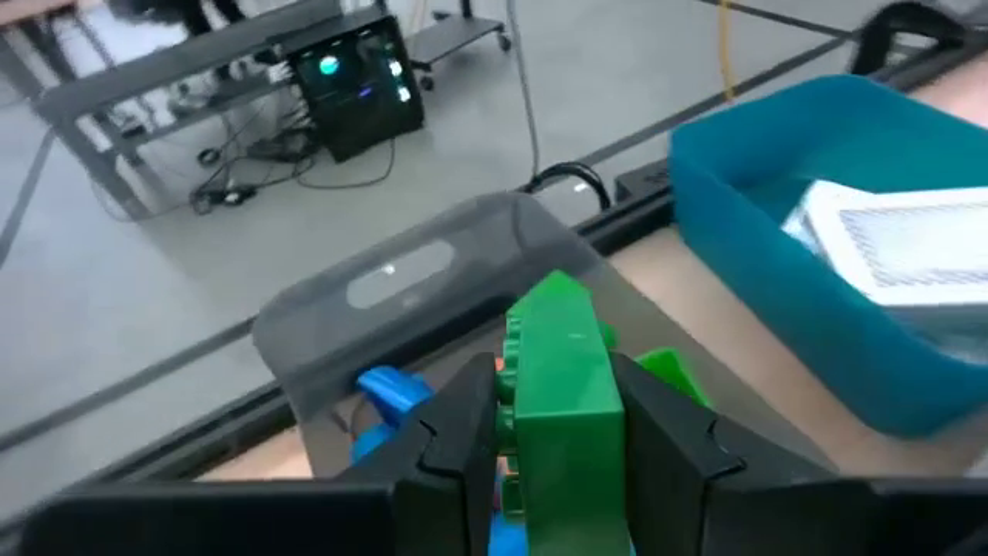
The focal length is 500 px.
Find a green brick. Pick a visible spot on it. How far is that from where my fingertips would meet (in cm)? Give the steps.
Where the fingertips would meet: pixel (544, 371), depth ≈ 11.0 cm
Green brick: pixel (562, 371), depth ≈ 9.3 cm
Forward = object depth − fingertip depth = 9.3 − 11.0 = -1.7 cm
Right of the fingertips ≈ 0.2 cm
Down from the fingertips ≈ -0.3 cm
Distance = √(forward² + right² + down²) = √((-1.7)² + 0.2² + (-0.3)²) = 1.7 cm
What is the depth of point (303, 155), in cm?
232.0
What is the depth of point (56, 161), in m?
2.870
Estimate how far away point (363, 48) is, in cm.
207.9
